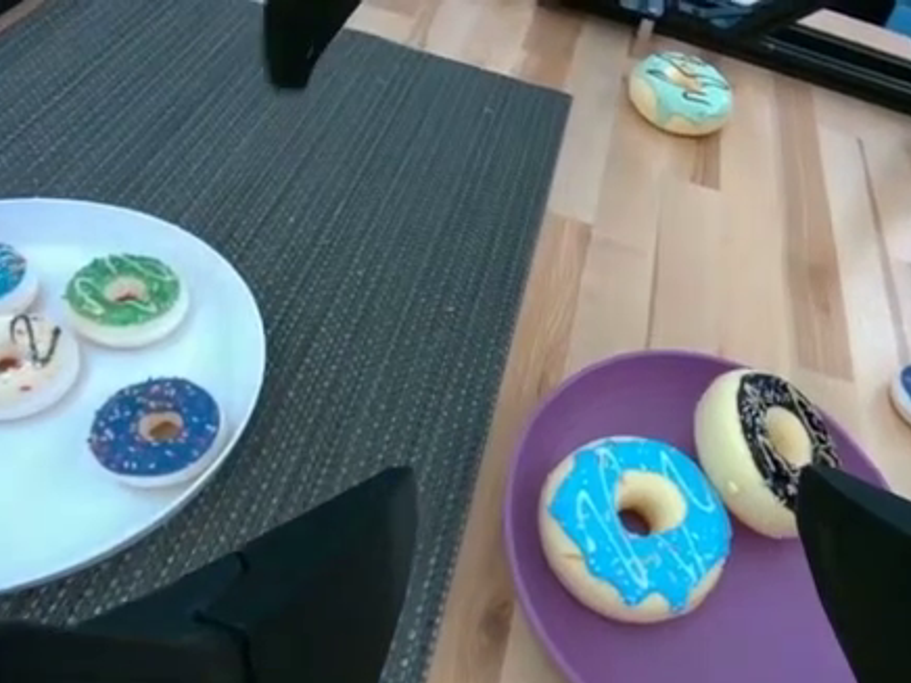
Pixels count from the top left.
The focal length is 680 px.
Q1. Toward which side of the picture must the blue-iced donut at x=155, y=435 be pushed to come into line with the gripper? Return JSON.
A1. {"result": "right"}

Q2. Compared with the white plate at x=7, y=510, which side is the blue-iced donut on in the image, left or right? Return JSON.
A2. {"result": "right"}

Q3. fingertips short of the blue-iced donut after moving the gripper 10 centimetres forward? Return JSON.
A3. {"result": true}

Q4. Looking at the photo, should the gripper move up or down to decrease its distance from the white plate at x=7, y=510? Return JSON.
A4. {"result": "down"}

